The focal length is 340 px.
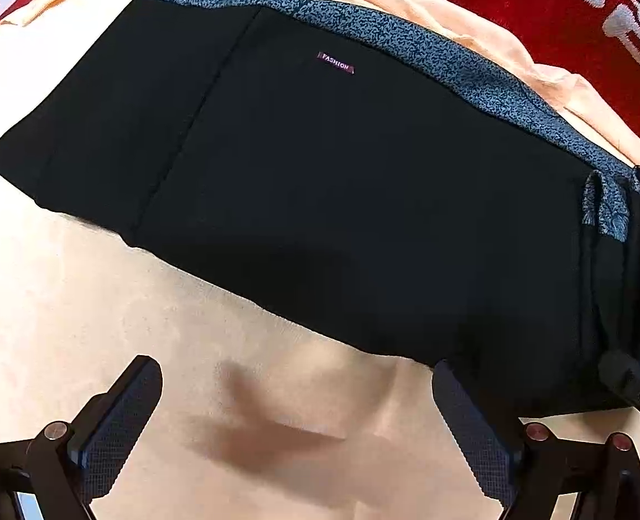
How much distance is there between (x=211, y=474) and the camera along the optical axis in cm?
14.5

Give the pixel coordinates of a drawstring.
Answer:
(639, 261)

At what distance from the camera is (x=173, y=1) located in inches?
6.31

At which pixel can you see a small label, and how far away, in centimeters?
(336, 63), 17.2 centimeters

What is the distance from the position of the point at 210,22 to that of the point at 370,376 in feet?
0.729

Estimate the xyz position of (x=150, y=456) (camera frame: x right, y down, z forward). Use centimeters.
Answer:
(-8.6, 10.3, 14.0)

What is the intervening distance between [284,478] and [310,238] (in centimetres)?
12.6

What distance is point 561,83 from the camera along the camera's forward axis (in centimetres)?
21.2

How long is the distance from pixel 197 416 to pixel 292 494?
0.220 ft

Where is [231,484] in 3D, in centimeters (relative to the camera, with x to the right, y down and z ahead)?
(-4.4, 11.8, 14.6)

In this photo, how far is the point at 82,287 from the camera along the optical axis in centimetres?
14.5

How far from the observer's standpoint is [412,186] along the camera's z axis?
0.175 m

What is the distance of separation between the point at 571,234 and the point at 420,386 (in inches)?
5.60

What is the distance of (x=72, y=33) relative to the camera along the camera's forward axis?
0.167 metres

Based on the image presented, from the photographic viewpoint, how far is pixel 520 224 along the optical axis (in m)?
0.182

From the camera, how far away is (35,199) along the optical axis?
0.472 ft
